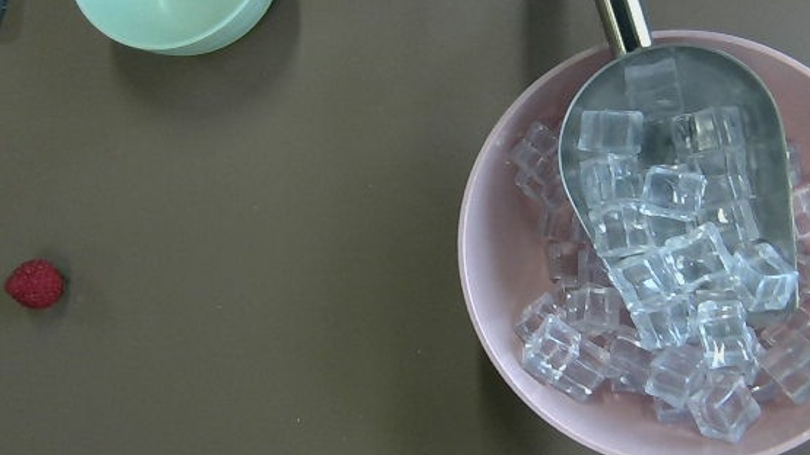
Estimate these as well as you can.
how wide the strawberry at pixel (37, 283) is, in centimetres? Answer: Just about 3.2 cm.
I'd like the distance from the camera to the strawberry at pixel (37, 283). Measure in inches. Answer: Roughly 16.8 in.
